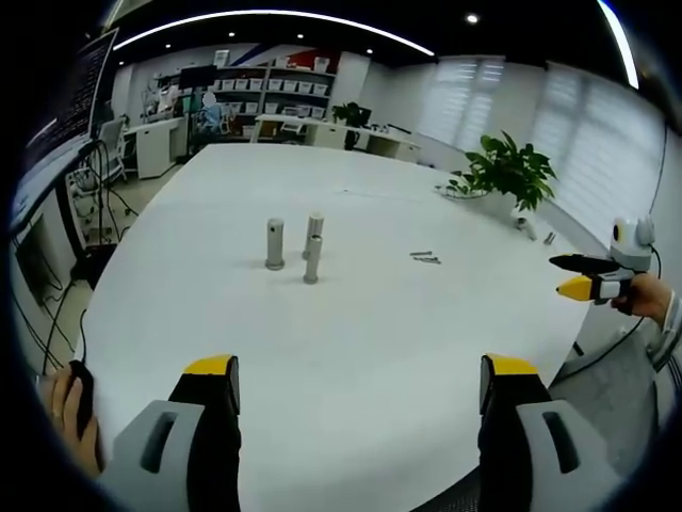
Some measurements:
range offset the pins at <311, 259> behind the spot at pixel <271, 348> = 6.5 cm
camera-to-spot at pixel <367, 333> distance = 23.6 cm
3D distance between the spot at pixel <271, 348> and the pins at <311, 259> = 11.1 cm
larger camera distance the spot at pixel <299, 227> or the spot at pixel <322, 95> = The spot at pixel <322, 95>
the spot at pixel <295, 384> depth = 17.2 cm
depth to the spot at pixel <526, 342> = 27.0 cm
